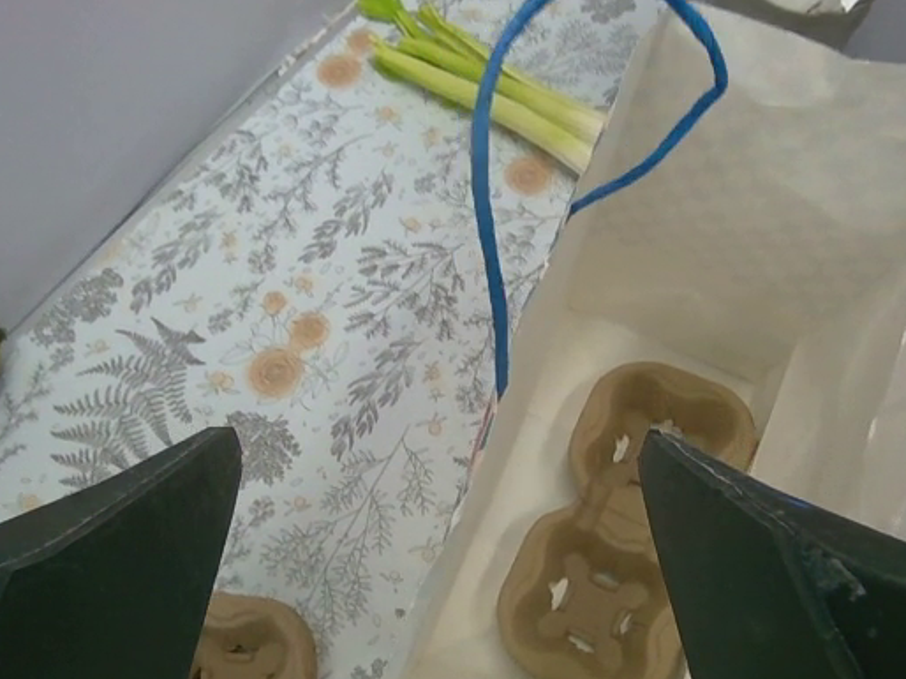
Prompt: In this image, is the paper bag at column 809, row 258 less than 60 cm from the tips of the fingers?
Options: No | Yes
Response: Yes

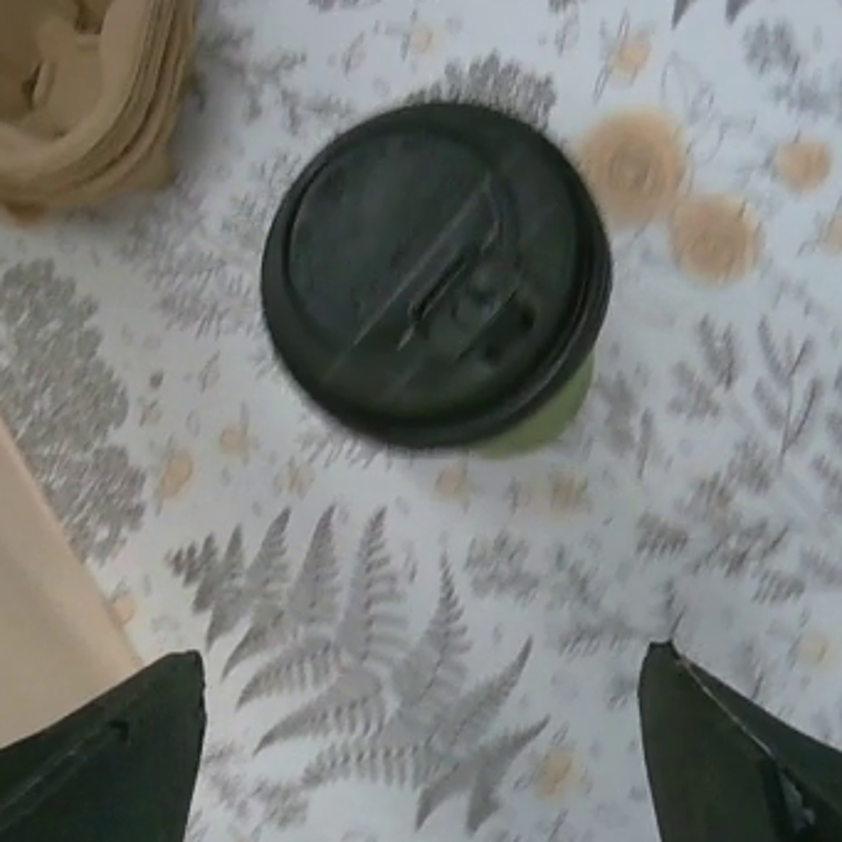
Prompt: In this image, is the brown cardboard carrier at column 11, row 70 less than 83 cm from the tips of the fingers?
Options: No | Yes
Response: Yes

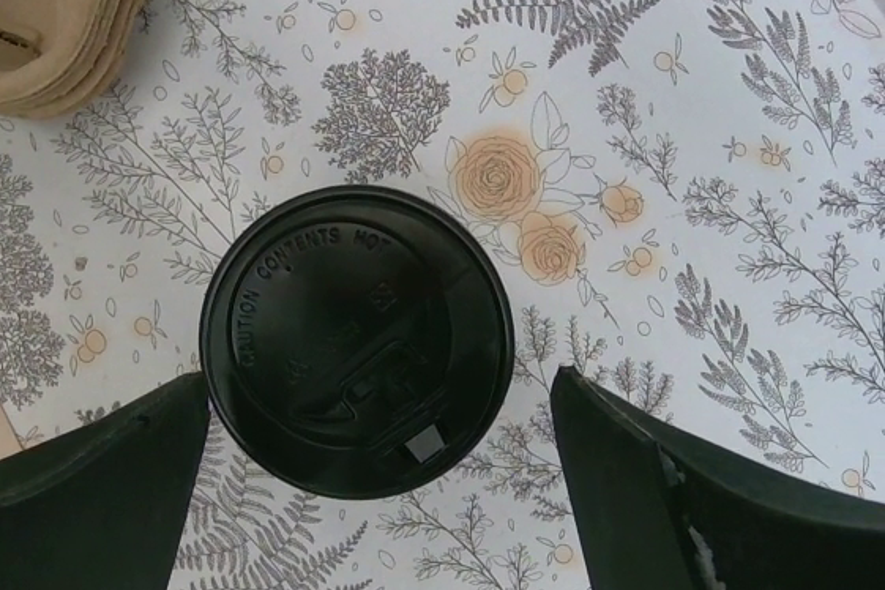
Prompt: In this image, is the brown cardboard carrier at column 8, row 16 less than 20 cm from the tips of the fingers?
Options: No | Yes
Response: No

